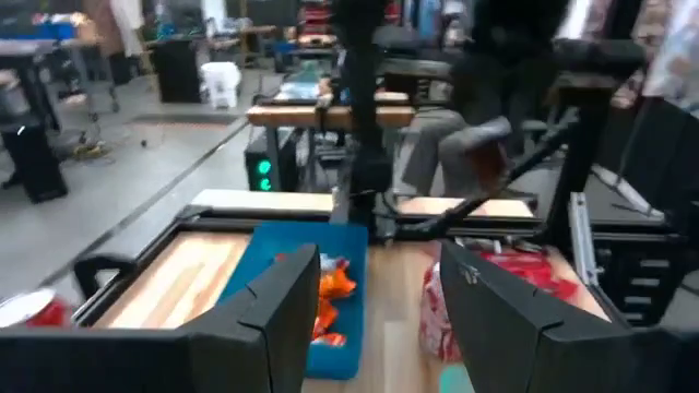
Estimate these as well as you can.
Operator: Tell me how to nudge the arm so it's aiming right at the soda can.
Robot: 329 millimeters to the left, 169 millimeters down
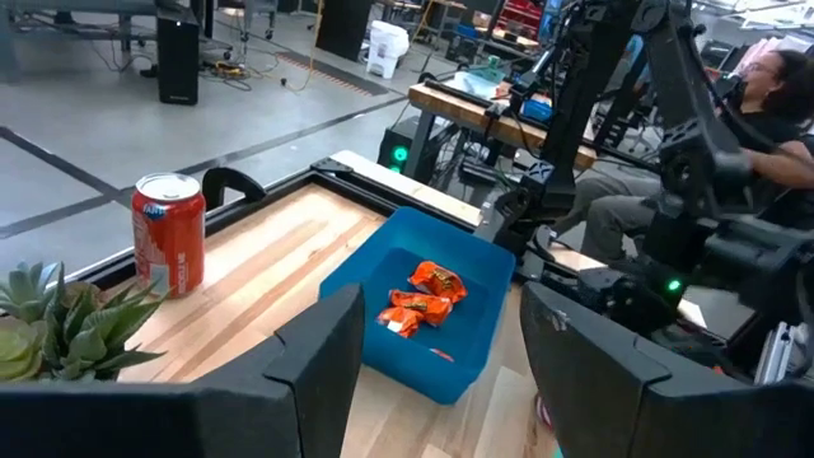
Operator: Tell me how to nudge the arm so it's aiming right at the bright red-orange candy packet seen at (400, 318).
Robot: 22 millimeters to the left, 198 millimeters down
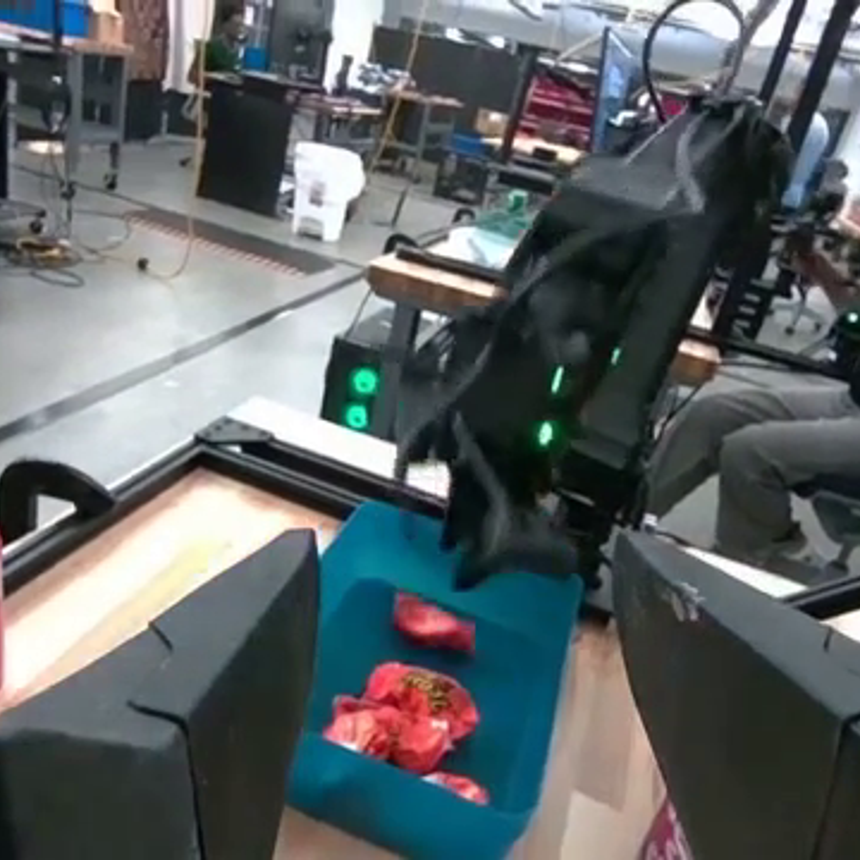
Operator: Tell me how to nudge the arm so it's aiming right at the blue tray seen at (364, 796).
Robot: 32 millimeters to the left, 269 millimeters down
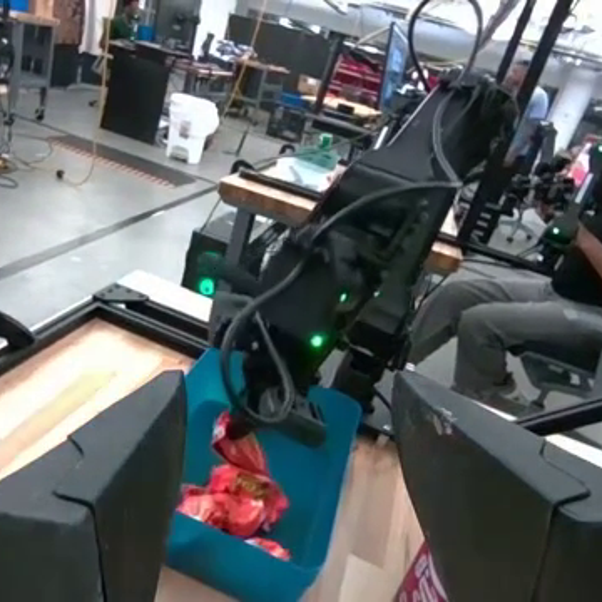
Operator: Tell me how to nudge the arm so it's aiming right at the blue tray seen at (211, 554).
Robot: 37 millimeters to the left, 263 millimeters down
